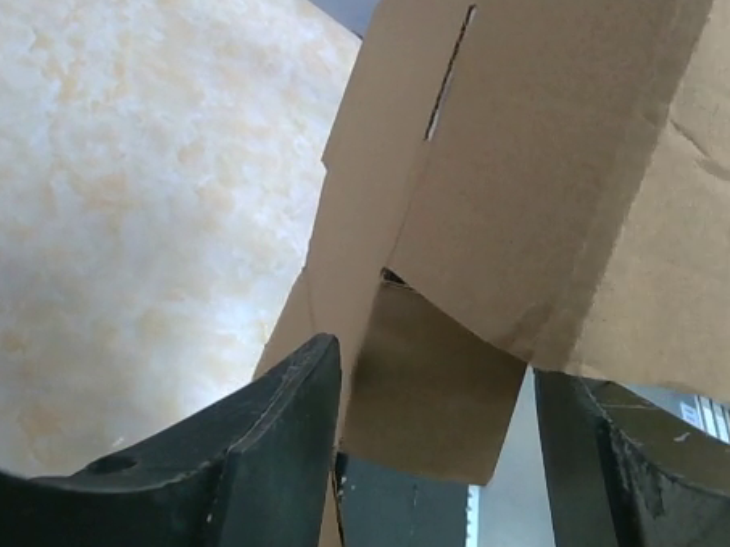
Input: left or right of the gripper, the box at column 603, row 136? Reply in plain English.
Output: Should be right.
